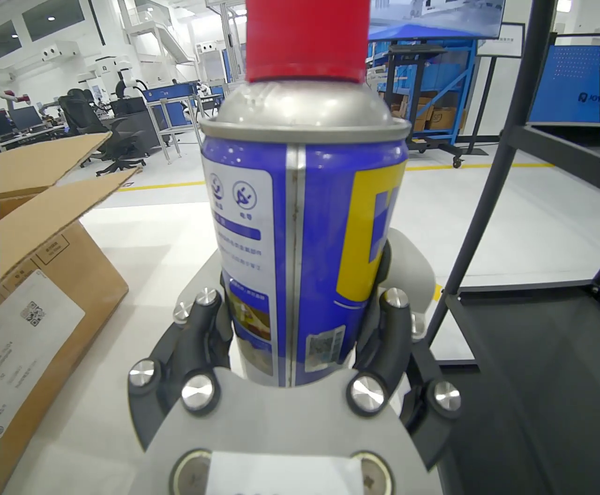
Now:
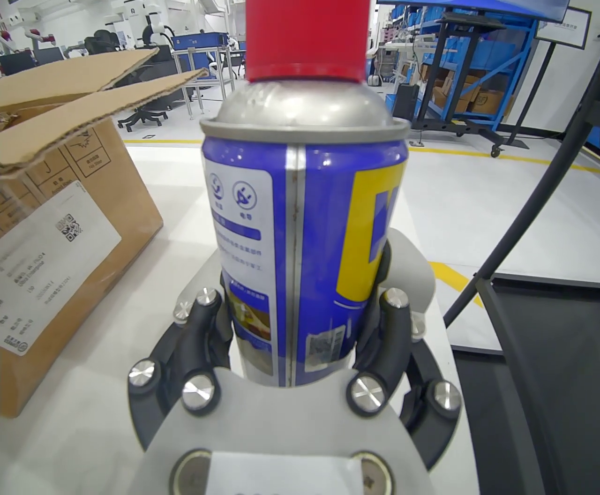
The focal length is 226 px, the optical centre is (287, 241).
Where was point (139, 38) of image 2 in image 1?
[113, 93]
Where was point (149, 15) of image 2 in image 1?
[120, 71]
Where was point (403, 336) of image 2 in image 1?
on the gripper
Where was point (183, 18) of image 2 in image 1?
[155, 70]
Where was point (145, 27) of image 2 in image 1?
[117, 82]
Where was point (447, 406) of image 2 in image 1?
on the gripper
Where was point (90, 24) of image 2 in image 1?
[64, 81]
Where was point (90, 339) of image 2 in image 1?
[60, 415]
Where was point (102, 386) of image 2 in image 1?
[74, 461]
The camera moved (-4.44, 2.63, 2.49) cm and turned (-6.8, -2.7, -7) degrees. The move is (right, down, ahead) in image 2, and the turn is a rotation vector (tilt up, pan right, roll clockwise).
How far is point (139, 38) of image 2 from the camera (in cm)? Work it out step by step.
In image 1: (113, 93)
Lens distortion: too large to triangulate
Estimated depth ≈ 325.9 cm
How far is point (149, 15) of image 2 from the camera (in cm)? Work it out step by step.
In image 1: (120, 71)
Lens distortion: too large to triangulate
Estimated depth ≈ 313.9 cm
